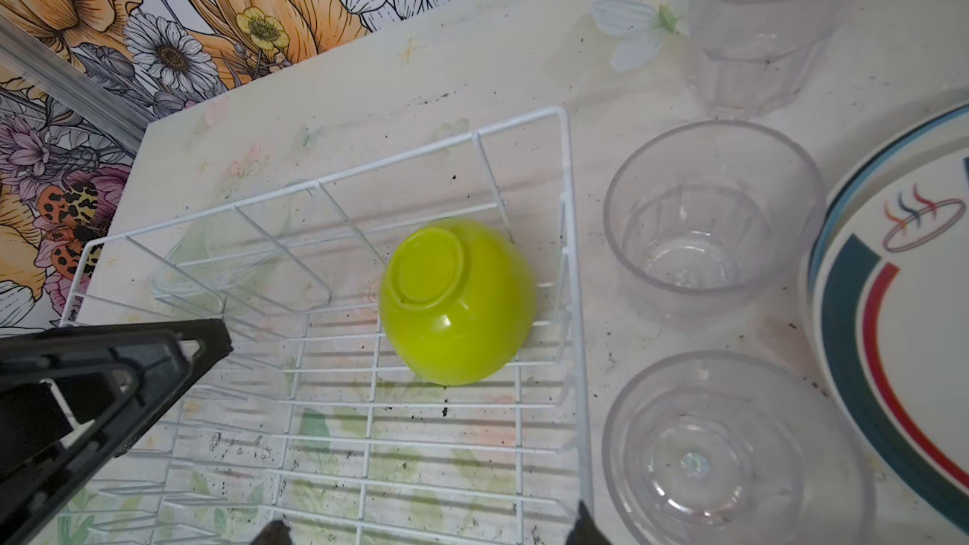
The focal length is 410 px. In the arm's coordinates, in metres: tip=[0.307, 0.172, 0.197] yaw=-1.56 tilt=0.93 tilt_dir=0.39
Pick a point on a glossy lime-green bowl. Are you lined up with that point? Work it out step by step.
Glossy lime-green bowl: at (457, 296)
Spot straight below the gripper: (558, 502)
Error right in the picture ≈ -0.032 m
Error up in the picture ≈ 0.106 m
Picture right, in the arm's axes = (cos(yaw), sin(yaw)) = (cos(-1.56), sin(-1.56)) = (0.011, -1.000)
Picture up, in the arm's axes = (-sin(yaw), cos(yaw)) = (1.000, 0.011)
Move = error right × picture right + error up × picture up = -0.032 × (0.011, -1.000) + 0.106 × (1.000, 0.011) = (0.106, 0.033) m
New position = tip + move = (0.307, 0.172) + (0.106, 0.033) = (0.413, 0.205) m
Length of the move = √(0.106² + 0.033²) = 0.111 m
Lined up (within 0.02 m)? 0.111 ≥ 0.02, so no
